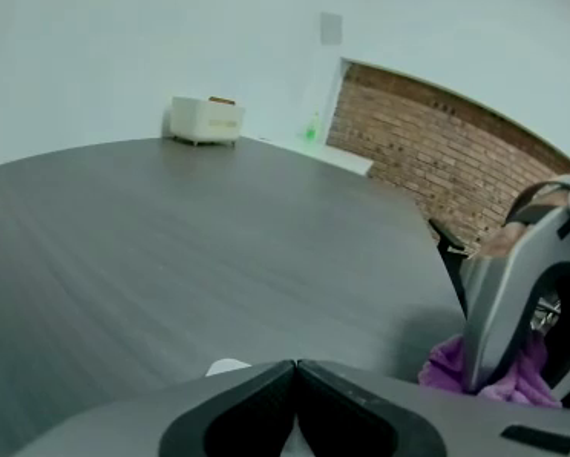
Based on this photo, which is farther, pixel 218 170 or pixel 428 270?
pixel 218 170

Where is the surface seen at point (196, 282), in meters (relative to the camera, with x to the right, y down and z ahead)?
(-0.070, 0.042, 0.173)

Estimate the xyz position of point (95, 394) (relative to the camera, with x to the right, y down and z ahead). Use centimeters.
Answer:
(-9.8, 8.2, 8.0)

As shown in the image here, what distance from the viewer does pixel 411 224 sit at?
462 millimetres

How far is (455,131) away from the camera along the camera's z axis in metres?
1.406

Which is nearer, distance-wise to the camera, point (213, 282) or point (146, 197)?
point (213, 282)

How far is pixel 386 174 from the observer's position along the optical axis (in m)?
1.693

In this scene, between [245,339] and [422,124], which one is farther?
[422,124]

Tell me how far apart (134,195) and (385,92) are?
185.8 centimetres

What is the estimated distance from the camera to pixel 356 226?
0.364m

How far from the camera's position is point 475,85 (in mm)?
1189

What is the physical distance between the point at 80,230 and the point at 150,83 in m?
0.574

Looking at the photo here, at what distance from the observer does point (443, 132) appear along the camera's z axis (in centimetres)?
144.8

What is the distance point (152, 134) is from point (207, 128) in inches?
6.91

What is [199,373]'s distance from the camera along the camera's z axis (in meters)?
0.110

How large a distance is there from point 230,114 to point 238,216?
522 mm

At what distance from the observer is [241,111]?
0.710 metres

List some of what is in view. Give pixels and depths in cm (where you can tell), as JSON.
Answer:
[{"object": "bunched purple cloth", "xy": [529, 374]}, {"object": "small white box", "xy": [204, 118], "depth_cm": 60.1}]
